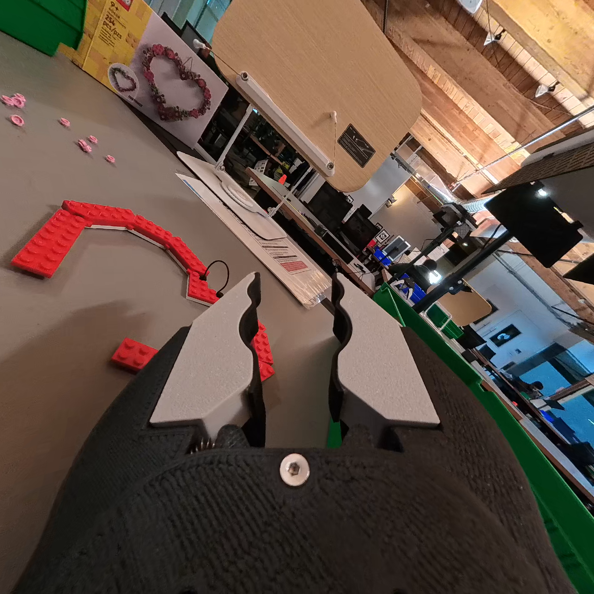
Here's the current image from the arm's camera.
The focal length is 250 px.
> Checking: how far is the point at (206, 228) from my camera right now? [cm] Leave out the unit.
32.2
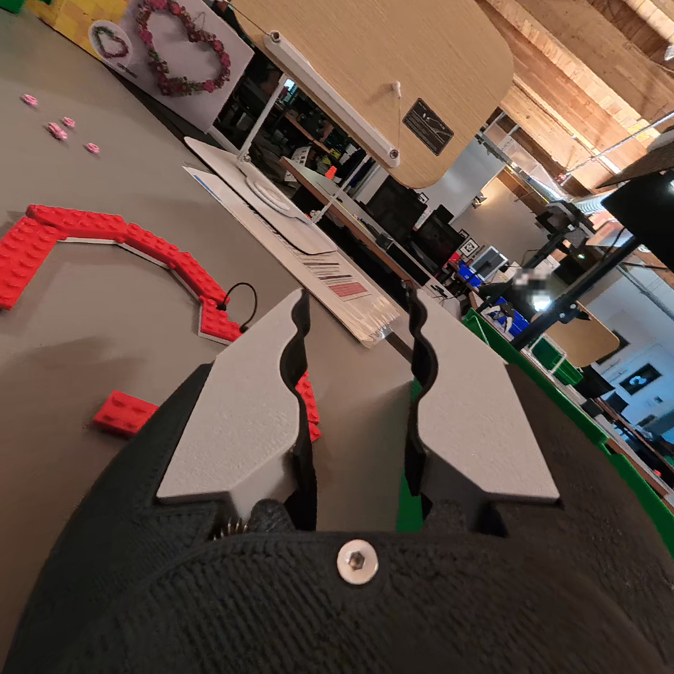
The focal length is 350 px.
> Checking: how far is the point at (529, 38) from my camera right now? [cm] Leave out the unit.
418.7
